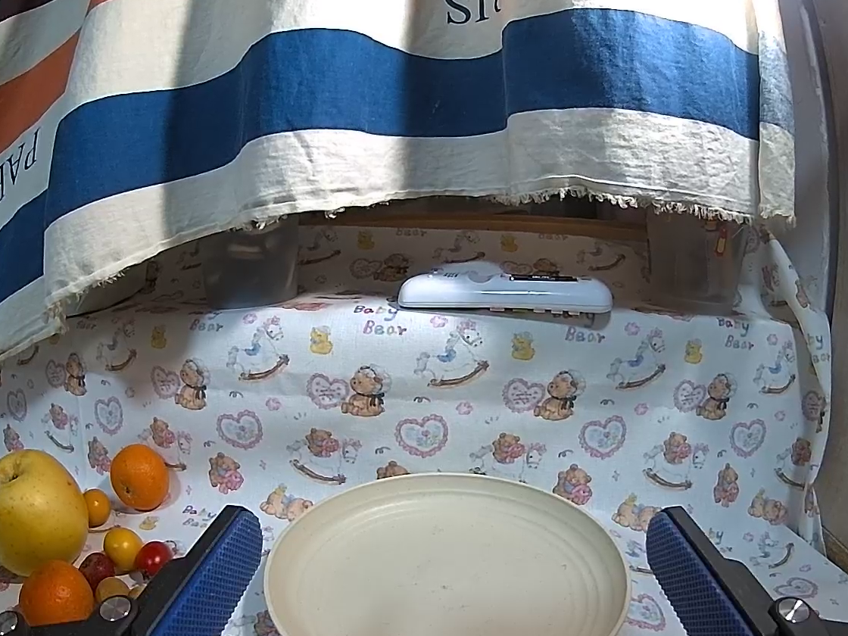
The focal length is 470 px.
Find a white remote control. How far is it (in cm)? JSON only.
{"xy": [456, 285], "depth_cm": 30.0}
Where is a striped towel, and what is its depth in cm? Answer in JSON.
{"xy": [129, 63], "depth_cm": 18.3}
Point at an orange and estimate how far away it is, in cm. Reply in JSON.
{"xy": [137, 470], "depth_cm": 28.2}
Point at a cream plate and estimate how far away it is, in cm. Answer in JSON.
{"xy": [440, 590], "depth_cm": 24.1}
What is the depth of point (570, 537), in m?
0.278
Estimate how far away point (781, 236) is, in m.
0.323
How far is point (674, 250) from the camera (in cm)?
32.5
